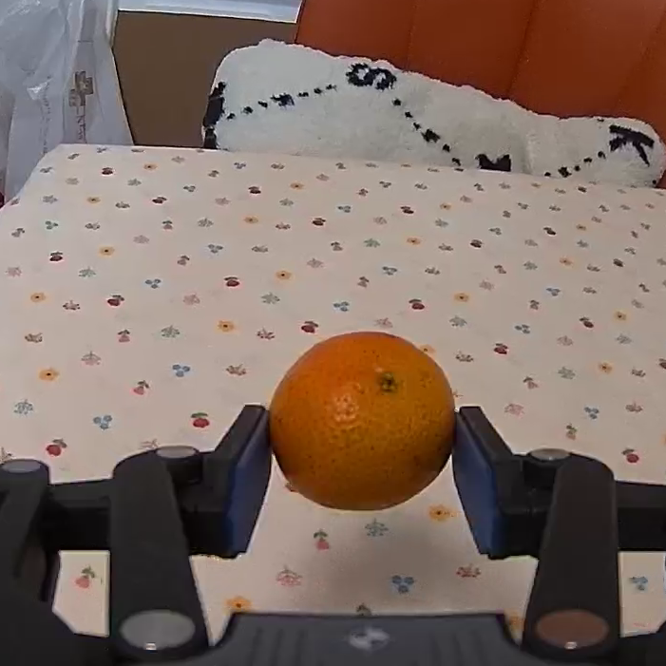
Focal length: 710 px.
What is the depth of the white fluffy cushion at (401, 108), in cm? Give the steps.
True size: about 45.9 cm
Edge pixels: (212, 92), (654, 130)
Apparent size = sqrt((654 - 212)^2 + (130 - 92)^2) = 444 px
Distance = focal length * true size / apparent size = 710 * 45.9 / 444 = 73.4 cm
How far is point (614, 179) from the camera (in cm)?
66.5
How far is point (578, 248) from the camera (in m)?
0.409
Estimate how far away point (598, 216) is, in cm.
44.7
